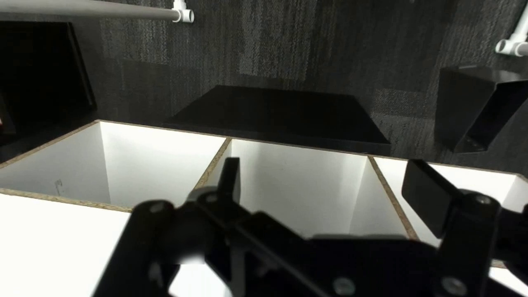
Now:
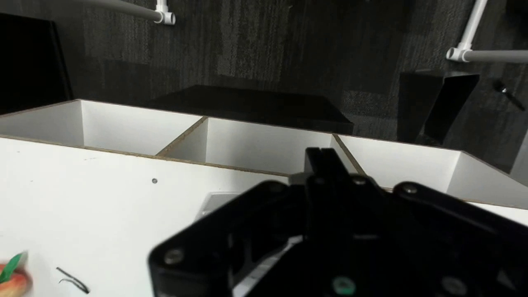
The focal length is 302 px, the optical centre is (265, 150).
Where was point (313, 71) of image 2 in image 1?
[342, 68]
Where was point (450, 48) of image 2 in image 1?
[500, 39]
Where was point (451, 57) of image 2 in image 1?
[501, 50]
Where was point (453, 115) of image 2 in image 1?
[502, 121]
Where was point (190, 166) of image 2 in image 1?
hidden
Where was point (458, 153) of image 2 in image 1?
[513, 178]
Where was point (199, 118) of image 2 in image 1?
[223, 141]
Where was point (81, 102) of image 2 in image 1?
[101, 124]
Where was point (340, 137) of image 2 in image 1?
[376, 160]
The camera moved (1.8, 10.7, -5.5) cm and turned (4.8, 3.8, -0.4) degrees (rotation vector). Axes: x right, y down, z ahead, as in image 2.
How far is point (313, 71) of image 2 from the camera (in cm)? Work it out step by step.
Same point in image 1: (342, 68)
Lens distortion: small
With the camera's turn undone = (342, 68) rotated by (-4.8, -3.8, 0.4) degrees = (320, 96)
Parallax in y = 96 − 71 = 25 px
Pixels from centre = 96 − 150 = -54 px
Depth = (focal length × move down − pixels from centre × move ahead) / parallax = (302 × 10.7 − (-54) × (-5.5)) / 25 = (3231.4 − 297) / 25 = 2934.4 / 25 = 117.4 cm
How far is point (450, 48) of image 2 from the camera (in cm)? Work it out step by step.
Same point in image 1: (500, 39)
Lens distortion: small
With the camera's turn undone = (500, 39) rotated by (-4.8, -3.8, 0.4) degrees = (465, 73)
Parallax in y = 73 − 48 = 25 px
Pixels from centre = 73 − 150 = -77 px
Depth = (focal length × move down − pixels from centre × move ahead) / parallax = (302 × 10.7 − (-77) × (-5.5)) / 25 = (3231.4 − 423.5) / 25 = 2807.9 / 25 = 112.3 cm
